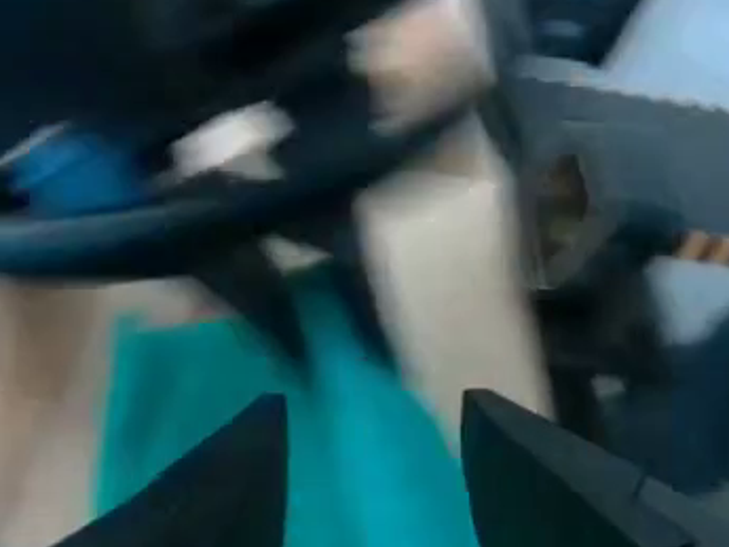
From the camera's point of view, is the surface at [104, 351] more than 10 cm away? Yes
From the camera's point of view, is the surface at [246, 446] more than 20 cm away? No
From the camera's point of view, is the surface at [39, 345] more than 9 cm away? Yes
